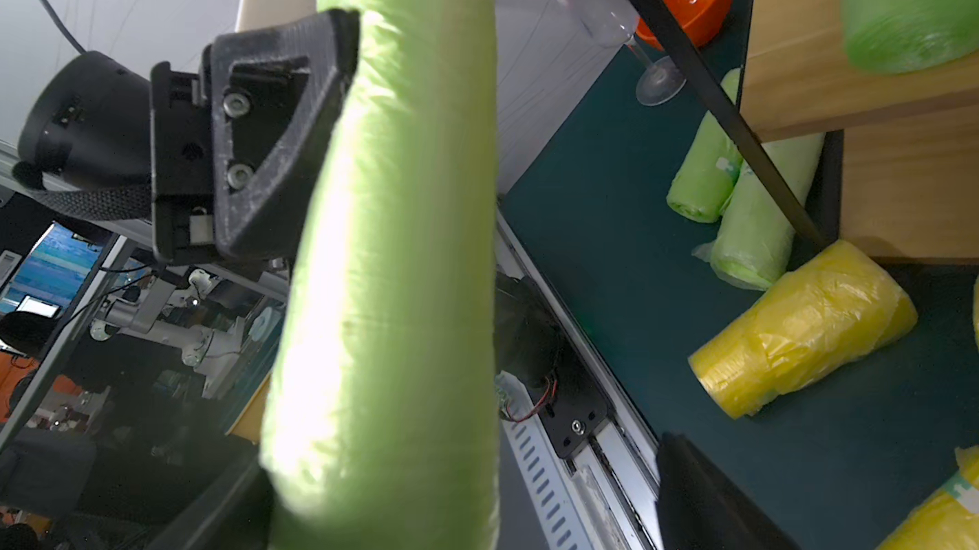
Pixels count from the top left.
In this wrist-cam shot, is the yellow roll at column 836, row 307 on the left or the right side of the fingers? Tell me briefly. Looks like right.
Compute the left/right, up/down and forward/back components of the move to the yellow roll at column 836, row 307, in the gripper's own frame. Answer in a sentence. It's 0.237 m right, 0.097 m down and 0.176 m forward in the gripper's frame.
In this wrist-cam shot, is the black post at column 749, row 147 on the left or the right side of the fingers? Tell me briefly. Looks like right.
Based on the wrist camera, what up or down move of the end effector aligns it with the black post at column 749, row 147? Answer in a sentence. Moving 0.001 m up aligns it.
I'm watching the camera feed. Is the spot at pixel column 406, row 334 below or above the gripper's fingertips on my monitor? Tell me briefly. In the image, the spot at pixel column 406, row 334 is above the gripper's fingertips.
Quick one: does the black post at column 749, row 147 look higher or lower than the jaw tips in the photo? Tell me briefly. In the photo, the black post at column 749, row 147 appears higher than the jaw tips.
